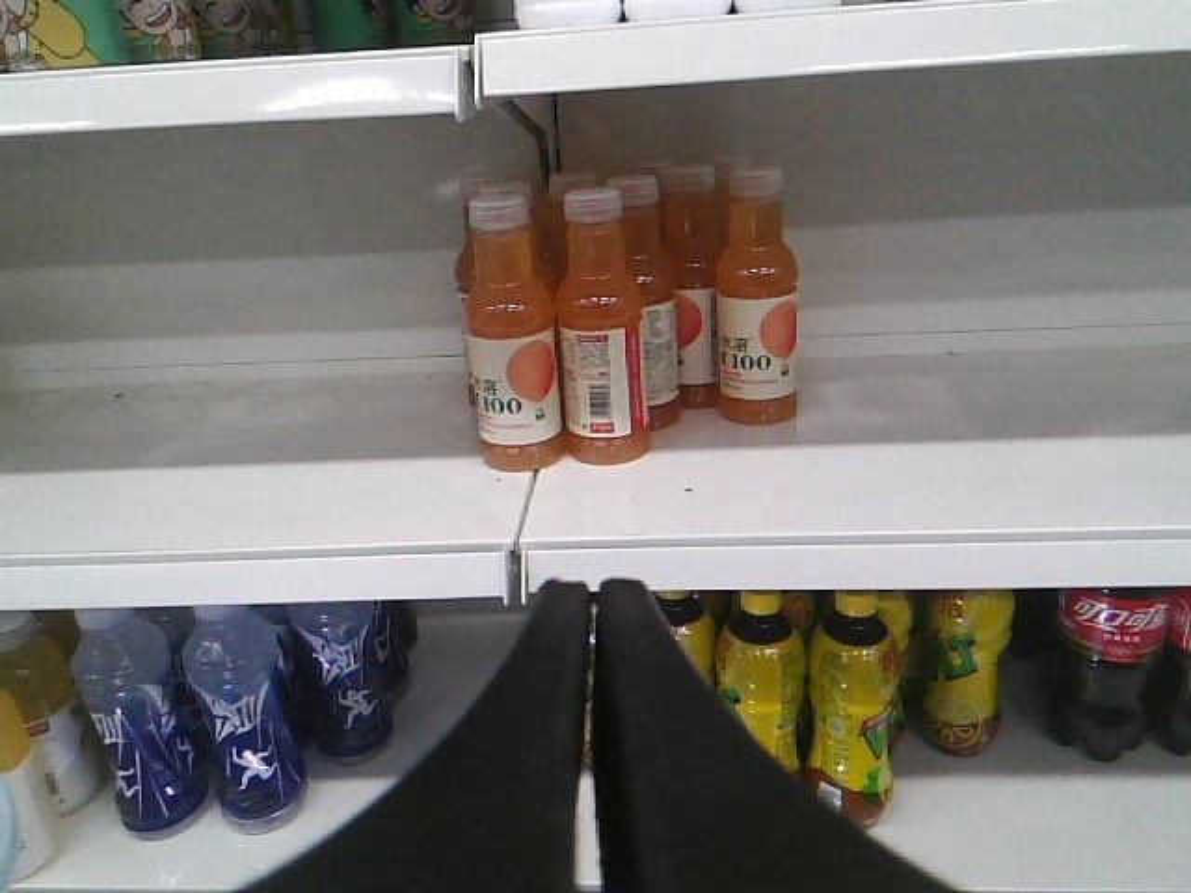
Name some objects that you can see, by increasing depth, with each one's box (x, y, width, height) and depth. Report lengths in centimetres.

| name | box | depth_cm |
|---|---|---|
| green can | [0, 0, 130, 71] | 50.9 |
| orange juice bottle | [556, 188, 95, 277] | 63.8 |
| orange juice bottle | [467, 193, 99, 278] | 64.3 |
| orange juice bottle | [536, 171, 61, 112] | 66.1 |
| yellow bottle | [806, 592, 91, 234] | 66.7 |
| yellow bottle | [716, 590, 90, 182] | 67.7 |
| orange juice bottle | [609, 175, 72, 255] | 68.5 |
| orange juice bottle | [716, 167, 82, 257] | 68.9 |
| dark cola bottle | [1050, 588, 119, 173] | 71.7 |
| orange juice bottle | [662, 164, 58, 245] | 72.7 |
| yellow bottle | [0, 612, 102, 203] | 74.2 |
| dark cola bottle | [1150, 588, 41, 167] | 74.7 |

